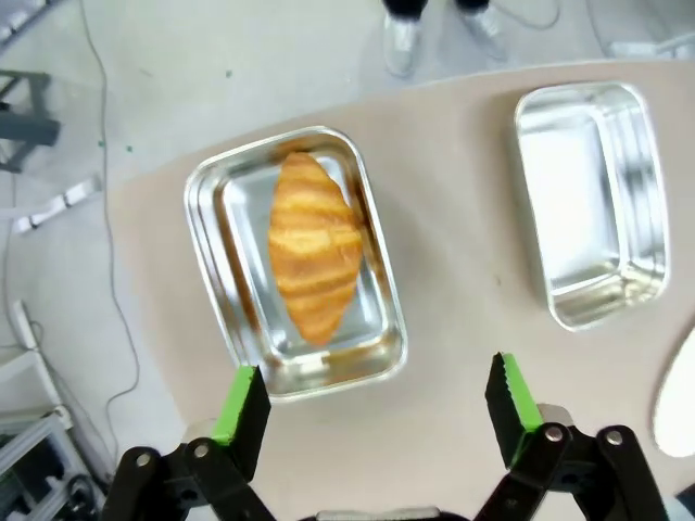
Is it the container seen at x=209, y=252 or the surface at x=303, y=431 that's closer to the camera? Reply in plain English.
The nearer to the camera, of the container seen at x=209, y=252 and the surface at x=303, y=431, is the container seen at x=209, y=252.
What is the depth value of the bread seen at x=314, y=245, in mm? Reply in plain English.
The bread seen at x=314, y=245 has a depth from the camera of 269 millimeters.
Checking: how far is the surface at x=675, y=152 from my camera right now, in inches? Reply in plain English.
The distance from the camera to the surface at x=675, y=152 is 11.2 inches.
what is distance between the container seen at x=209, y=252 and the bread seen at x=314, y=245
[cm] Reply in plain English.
The distance separating the container seen at x=209, y=252 and the bread seen at x=314, y=245 is roughly 7.9 centimeters.
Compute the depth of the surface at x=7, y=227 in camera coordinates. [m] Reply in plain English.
Measured from the camera, the surface at x=7, y=227 is 1.243 meters away.
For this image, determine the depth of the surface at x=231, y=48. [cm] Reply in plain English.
Seen from the camera, the surface at x=231, y=48 lies at a depth of 112.2 centimeters.
